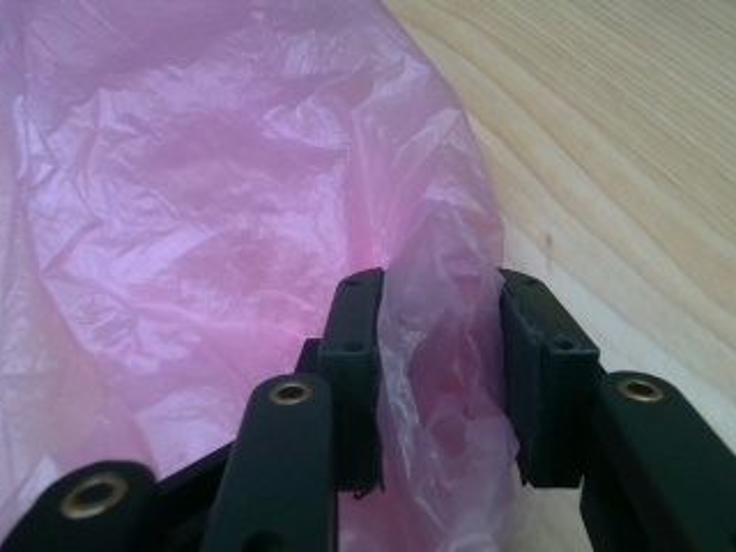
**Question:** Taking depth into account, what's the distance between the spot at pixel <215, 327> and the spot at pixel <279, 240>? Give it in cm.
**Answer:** Roughly 2.1 centimeters

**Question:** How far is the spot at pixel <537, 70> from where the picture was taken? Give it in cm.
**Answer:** Roughly 14.7 centimeters

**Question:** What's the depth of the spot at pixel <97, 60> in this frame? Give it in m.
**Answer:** Roughly 0.139 meters

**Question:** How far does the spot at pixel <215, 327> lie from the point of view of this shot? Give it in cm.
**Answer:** Roughly 9.4 centimeters

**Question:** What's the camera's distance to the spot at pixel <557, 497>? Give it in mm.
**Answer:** Roughly 80 millimeters

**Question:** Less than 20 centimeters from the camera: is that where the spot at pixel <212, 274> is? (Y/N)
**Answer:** Y

